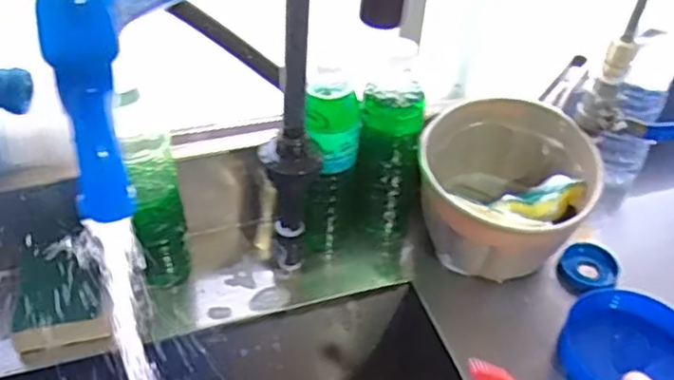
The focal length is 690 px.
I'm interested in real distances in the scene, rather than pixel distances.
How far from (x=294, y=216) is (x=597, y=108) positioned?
30.2 cm

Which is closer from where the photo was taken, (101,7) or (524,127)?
(101,7)

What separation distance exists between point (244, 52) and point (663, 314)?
47.3cm

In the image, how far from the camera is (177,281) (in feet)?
2.148

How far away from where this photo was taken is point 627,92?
0.732m

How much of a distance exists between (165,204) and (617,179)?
507 millimetres

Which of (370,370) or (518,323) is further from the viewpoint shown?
(370,370)

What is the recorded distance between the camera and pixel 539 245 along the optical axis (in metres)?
0.603

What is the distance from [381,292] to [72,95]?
454 millimetres

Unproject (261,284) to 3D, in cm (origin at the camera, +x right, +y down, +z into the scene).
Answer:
(-7.3, 9.1, 66.4)

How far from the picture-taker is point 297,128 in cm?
55.0

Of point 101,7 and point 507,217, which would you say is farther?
point 507,217

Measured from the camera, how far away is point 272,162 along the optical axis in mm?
565

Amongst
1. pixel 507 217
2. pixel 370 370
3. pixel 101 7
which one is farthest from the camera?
pixel 370 370

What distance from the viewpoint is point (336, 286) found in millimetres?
725

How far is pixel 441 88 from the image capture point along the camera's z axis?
2.725ft

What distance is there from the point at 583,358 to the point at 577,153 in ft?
0.684

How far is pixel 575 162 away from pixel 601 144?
4.61 inches

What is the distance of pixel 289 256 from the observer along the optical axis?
2.131 feet

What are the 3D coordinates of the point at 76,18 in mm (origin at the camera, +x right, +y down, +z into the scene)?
(-90, -59, 238)

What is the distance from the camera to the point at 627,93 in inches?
28.82

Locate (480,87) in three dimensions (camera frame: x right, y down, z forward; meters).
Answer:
(0.170, -0.121, 0.813)

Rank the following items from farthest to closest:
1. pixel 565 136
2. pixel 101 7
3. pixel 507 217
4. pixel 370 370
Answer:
pixel 370 370 → pixel 565 136 → pixel 507 217 → pixel 101 7
